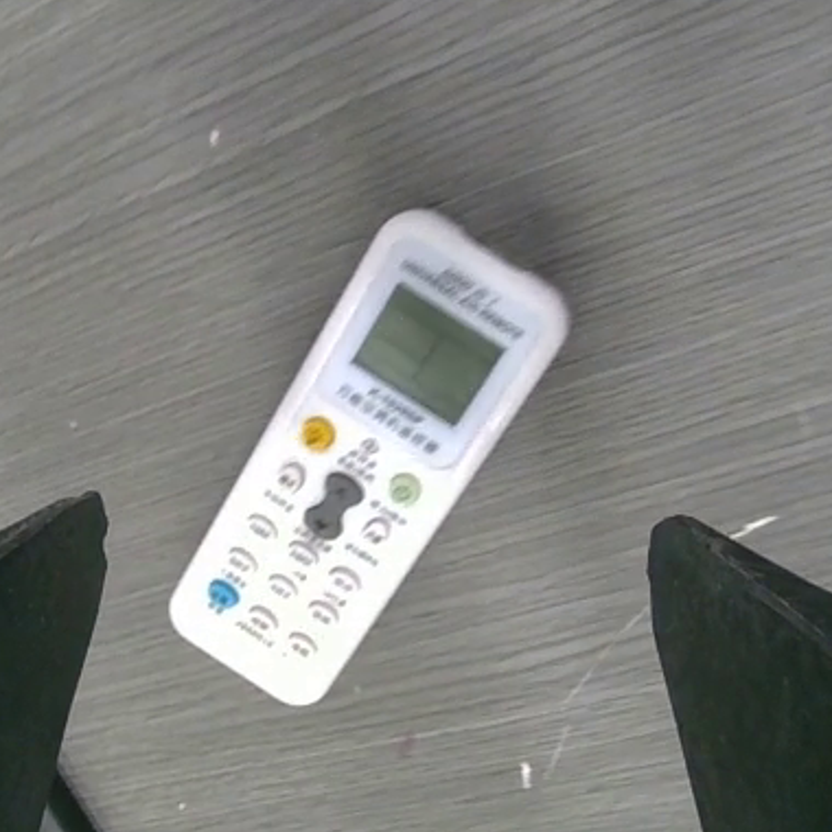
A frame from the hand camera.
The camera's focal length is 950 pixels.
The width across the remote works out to 0.05m.
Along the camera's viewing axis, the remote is 0.22m out.
